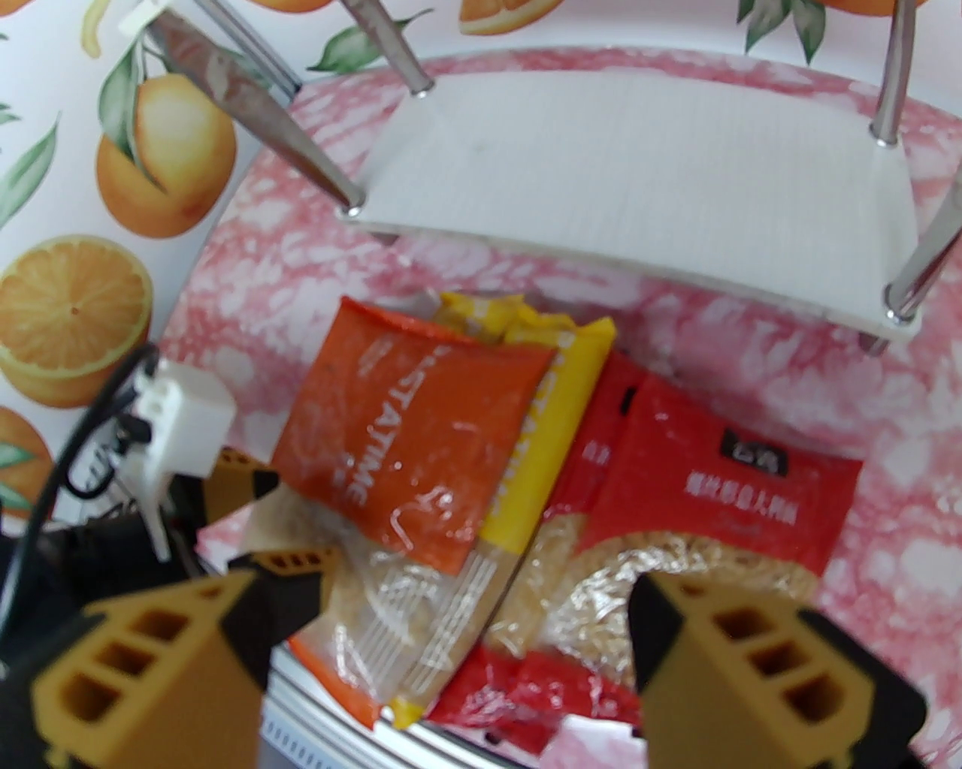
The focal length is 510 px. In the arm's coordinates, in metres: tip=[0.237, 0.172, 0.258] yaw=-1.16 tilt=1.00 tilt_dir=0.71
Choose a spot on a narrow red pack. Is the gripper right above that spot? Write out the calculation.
Narrow red pack: at (597, 450)
Where the gripper would land: (606, 589)
Gap right in the picture ≈ 0.001 m
Gap up in the picture ≈ 0.087 m
Picture right, in the arm's axes = (cos(yaw), sin(yaw)) = (cos(-1.16), sin(-1.16)) = (0.399, -0.917)
Picture up, in the arm's axes = (-sin(yaw), cos(yaw)) = (0.917, 0.399)
Move = gap right × picture right + gap up × picture up = 0.001 × (0.399, -0.917) + 0.087 × (0.917, 0.399) = (0.080, 0.034) m
Target = tip + move = (0.237, 0.172) + (0.080, 0.034) = (0.317, 0.206) m
Distance to move = √(0.080² + 0.034²) = 0.087 m
Lined up (within 0.02 m)? 0.087 ≥ 0.02, so no
